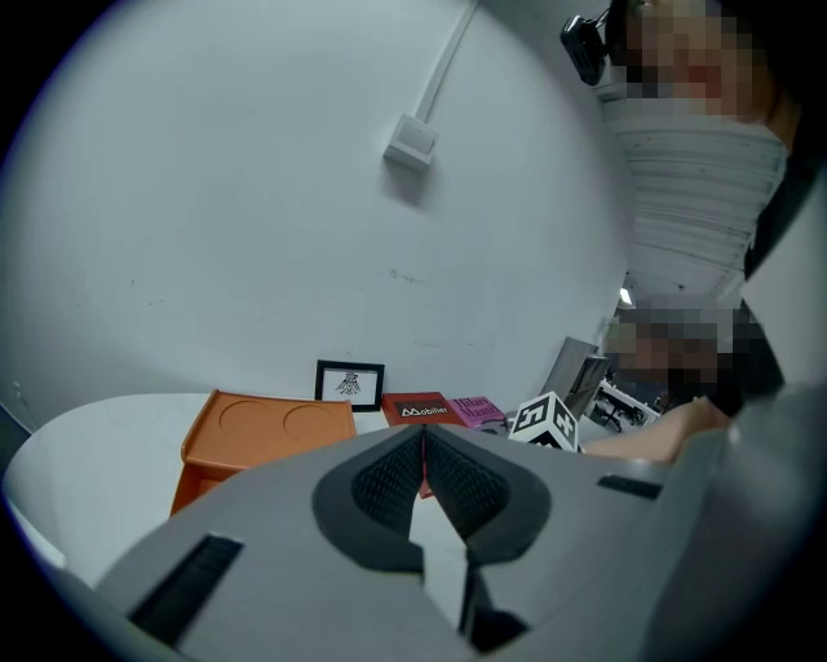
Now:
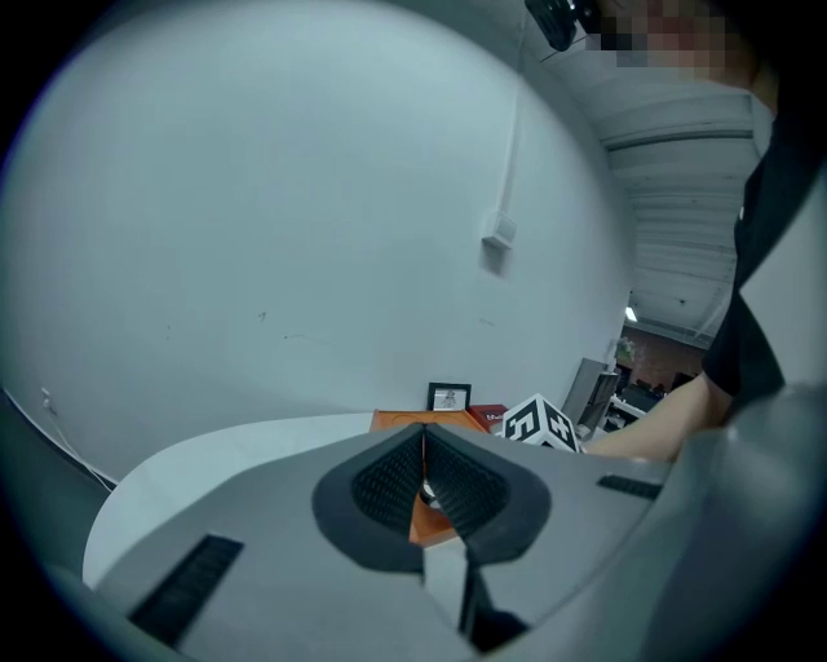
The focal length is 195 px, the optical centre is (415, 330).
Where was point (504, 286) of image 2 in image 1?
[425, 223]
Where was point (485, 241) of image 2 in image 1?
[388, 155]
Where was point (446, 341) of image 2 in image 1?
[332, 303]
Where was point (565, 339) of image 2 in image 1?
[540, 311]
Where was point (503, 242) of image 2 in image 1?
[415, 156]
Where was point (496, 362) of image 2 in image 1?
[427, 336]
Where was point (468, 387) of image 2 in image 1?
[380, 368]
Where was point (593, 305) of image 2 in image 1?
[581, 273]
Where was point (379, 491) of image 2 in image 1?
on the gripper
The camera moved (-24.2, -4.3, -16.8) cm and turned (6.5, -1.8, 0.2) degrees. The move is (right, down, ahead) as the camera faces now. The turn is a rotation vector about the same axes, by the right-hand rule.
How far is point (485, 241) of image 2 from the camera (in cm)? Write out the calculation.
In image 1: (388, 155)
Lens distortion: too large to triangulate
Depth by eye ≈ 51.6 cm
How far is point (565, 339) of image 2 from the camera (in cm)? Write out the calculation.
In image 1: (540, 311)
Lens distortion: too large to triangulate
Depth by eye ≈ 83.2 cm
